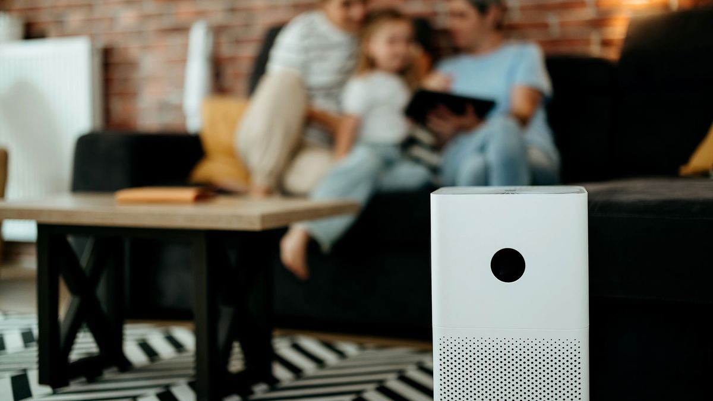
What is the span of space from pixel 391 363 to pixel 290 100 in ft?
2.87

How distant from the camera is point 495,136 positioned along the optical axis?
1704 mm

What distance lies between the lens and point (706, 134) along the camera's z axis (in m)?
1.89

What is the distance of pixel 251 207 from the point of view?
1288 mm

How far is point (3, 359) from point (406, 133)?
3.93 feet

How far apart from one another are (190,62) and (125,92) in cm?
41

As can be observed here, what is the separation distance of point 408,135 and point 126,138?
2.66ft

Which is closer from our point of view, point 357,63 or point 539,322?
point 539,322

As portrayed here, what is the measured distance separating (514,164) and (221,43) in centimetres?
160

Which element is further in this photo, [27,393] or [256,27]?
[256,27]

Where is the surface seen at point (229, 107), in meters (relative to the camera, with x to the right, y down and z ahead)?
(-0.42, -0.31, 2.31)

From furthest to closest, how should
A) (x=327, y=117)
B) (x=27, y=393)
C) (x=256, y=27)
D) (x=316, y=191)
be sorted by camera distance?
(x=256, y=27)
(x=327, y=117)
(x=316, y=191)
(x=27, y=393)

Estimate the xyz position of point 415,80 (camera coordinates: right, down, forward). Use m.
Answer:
(0.19, -0.38, 2.24)

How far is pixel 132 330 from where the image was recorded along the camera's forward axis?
77.4 inches

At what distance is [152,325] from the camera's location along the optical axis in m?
2.02

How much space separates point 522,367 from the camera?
920 mm

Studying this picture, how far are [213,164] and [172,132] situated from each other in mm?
166

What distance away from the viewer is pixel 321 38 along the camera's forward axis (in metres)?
2.33

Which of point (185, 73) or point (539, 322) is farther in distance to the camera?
point (185, 73)

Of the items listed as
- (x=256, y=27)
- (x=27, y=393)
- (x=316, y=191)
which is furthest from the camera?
(x=256, y=27)

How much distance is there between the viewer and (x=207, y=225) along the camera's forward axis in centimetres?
120

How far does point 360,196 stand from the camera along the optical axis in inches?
69.6

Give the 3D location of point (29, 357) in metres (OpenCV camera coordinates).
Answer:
(-0.78, 0.37, 1.66)
